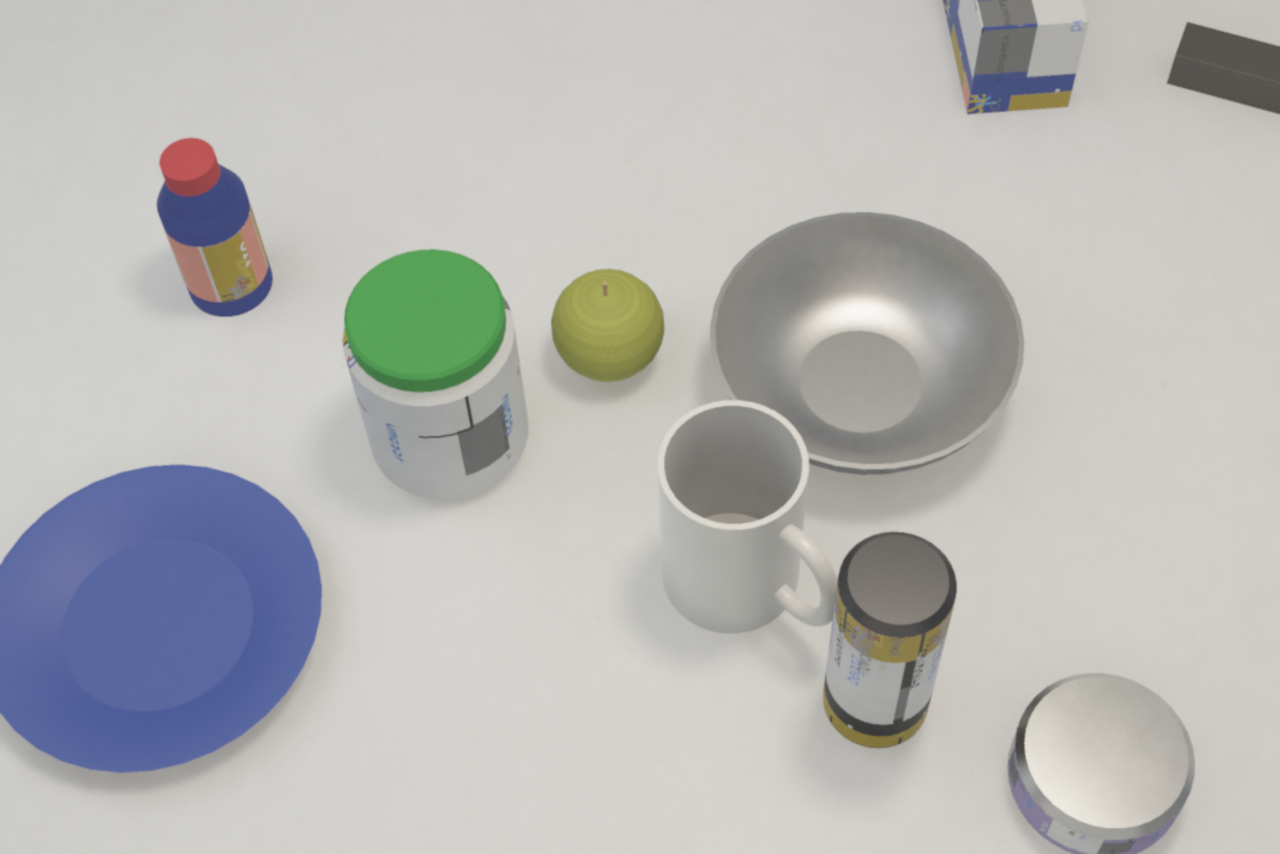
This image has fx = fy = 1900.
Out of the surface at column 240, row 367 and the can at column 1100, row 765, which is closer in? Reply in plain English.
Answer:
That's the can at column 1100, row 765.
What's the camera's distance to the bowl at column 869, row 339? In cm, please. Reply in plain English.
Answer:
The bowl at column 869, row 339 sits about 107.1 centimetres away.
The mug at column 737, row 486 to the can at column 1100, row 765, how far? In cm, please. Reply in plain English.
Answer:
About 23.0 centimetres.
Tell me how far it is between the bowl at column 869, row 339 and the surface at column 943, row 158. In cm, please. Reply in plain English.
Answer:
About 14.5 centimetres apart.
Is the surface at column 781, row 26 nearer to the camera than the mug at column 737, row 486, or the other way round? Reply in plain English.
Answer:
The mug at column 737, row 486, it seems.
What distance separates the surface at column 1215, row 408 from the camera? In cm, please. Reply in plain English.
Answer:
Somewhere near 104.5 centimetres.
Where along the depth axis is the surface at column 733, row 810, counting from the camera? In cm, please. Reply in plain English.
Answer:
It's about 92.9 centimetres away.
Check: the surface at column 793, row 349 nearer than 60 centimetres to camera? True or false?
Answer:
False
